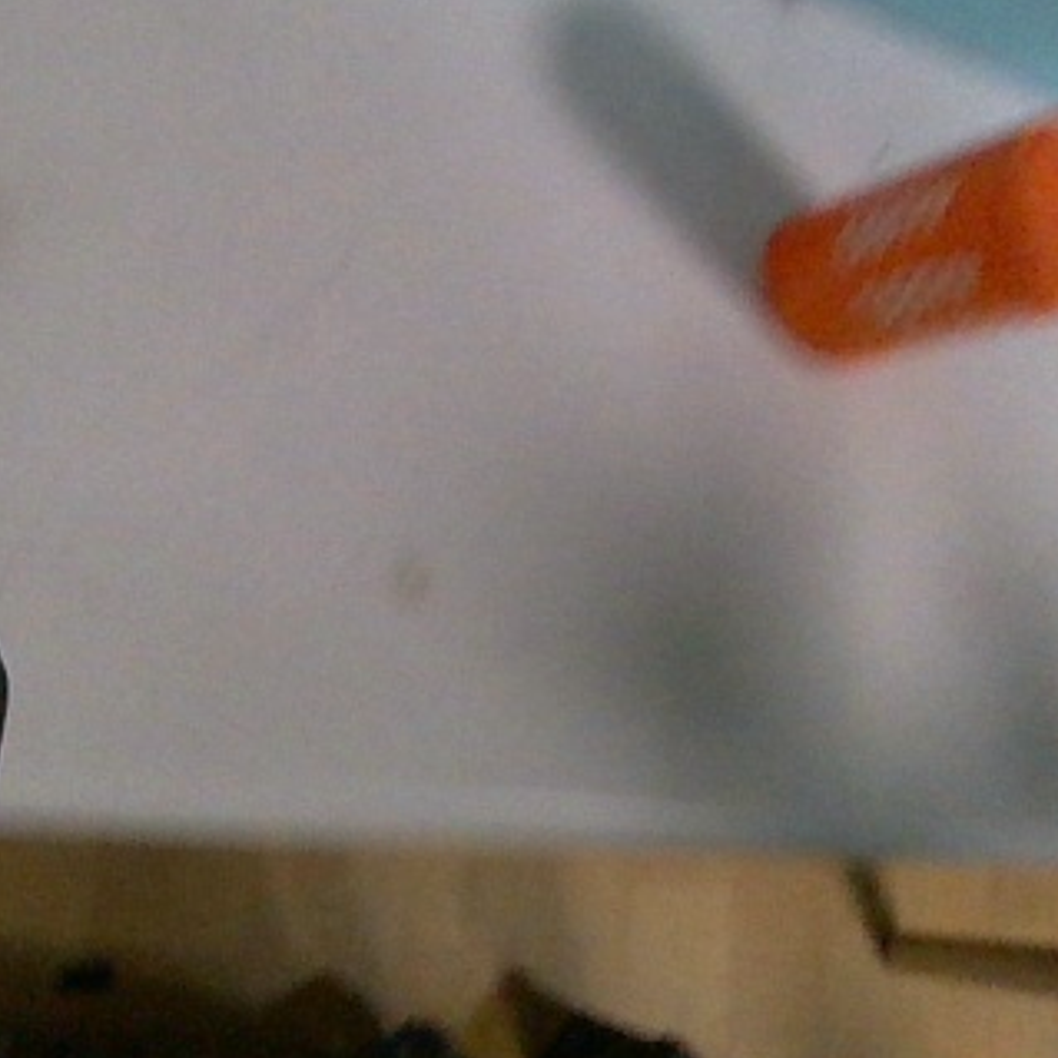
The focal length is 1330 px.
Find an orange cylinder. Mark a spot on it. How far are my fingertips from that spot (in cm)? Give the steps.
Where the fingertips would meet: at (513, 649), depth: about 10.2 cm
Orange cylinder: at (953, 237), depth: about 30.5 cm
Ahead = object depth - fingertip depth = 30.5 - 10.2 = 20.3 cm
Right of the fingertips: about 12.0 cm
Down from the fingertips: about -5.2 cm
Distance = sqrt(ahead^2 + right^2 + down^2) = sqrt(20.3^2 + 12.0^2 + (-5.2)^2) = 24.1 cm
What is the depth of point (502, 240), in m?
0.317
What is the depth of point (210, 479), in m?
0.270
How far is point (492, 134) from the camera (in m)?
0.322
